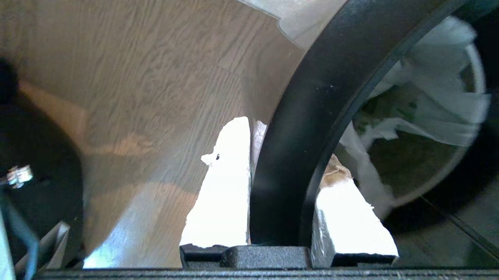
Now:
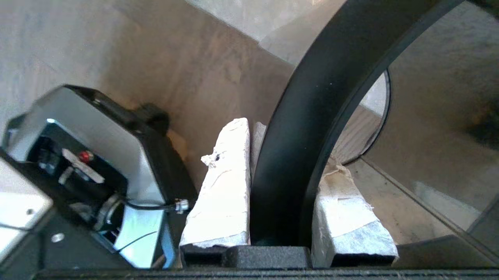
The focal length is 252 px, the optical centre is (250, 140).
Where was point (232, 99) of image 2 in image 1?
[86, 13]
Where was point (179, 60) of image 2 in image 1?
out of view
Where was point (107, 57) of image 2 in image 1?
out of view
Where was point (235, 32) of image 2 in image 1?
out of view
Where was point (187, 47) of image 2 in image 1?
out of view
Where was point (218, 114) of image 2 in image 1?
[74, 39]
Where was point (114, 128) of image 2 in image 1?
out of view
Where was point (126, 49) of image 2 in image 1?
out of view
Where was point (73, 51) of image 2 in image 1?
out of view
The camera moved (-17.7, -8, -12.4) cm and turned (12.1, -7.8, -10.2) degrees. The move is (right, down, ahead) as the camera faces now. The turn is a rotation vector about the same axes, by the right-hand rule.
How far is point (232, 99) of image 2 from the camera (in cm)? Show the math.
Same point in image 1: (86, 13)
Lens distortion: small
Corrected for the turn = (86, 13) rotated by (-12.1, 7.8, 10.2) degrees = (158, 60)
Disparity in x = 158 - 232 = -74 px
Pixels from centre = 158 - 250 = -92 px
Depth = (focal length · move right - pixels from centre · move ahead) / disparity = (252 · (-17.7) - (-92) · (-12.4)) / (-74) = (-4460.4 - 1140.8) / (-74) = -5601.2 / (-74) = 75.7 cm
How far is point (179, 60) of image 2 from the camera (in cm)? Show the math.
Same point in image 1: out of view, so can't triangulate
Depth ≈ 78.5 cm
